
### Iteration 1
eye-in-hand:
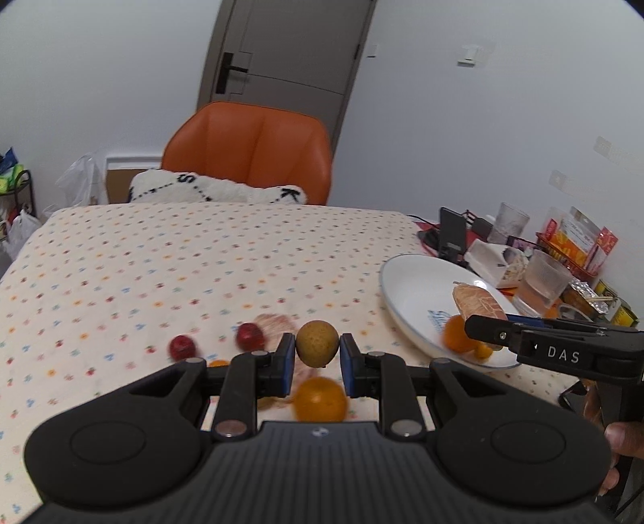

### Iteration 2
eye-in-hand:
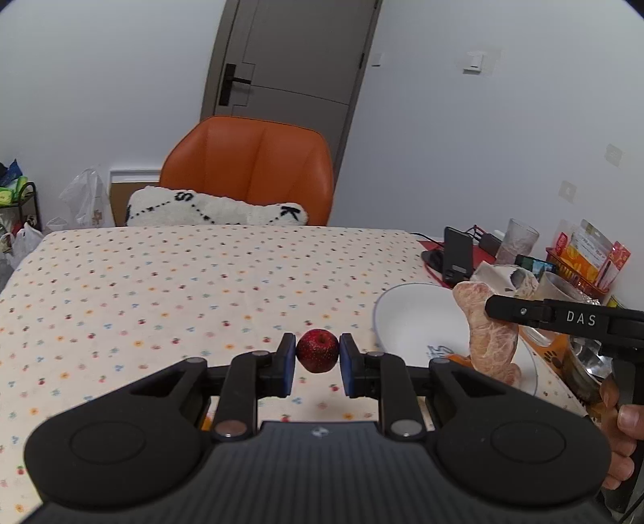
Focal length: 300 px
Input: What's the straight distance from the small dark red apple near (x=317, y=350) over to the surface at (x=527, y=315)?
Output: 13.6 cm
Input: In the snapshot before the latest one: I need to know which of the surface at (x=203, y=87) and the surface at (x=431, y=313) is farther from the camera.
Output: The surface at (x=203, y=87)
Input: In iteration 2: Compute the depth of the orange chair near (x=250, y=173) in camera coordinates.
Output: 77.8 cm
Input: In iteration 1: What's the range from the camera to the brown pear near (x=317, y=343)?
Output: 14.7 cm
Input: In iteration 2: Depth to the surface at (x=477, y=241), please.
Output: 74.2 cm
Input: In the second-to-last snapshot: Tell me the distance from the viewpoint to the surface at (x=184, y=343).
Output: 20.4 cm
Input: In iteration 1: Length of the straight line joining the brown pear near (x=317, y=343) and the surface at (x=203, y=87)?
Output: 160.4 cm
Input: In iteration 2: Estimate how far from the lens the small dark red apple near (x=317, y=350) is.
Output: 14.1 cm
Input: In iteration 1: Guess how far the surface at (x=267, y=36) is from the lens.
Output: 122.2 cm
